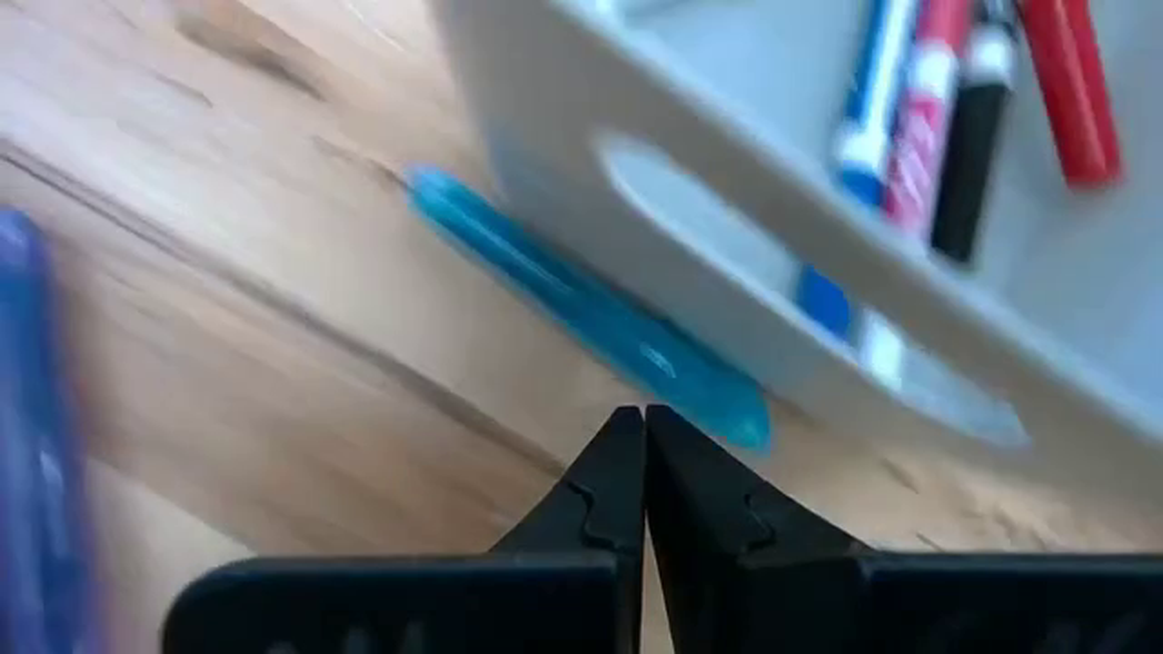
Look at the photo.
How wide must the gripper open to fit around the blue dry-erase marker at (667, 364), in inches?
0.5
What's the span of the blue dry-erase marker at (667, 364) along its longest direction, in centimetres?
9.0
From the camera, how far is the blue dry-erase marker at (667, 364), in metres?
0.121
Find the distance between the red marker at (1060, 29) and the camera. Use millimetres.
128
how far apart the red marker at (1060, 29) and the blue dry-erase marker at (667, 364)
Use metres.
0.114
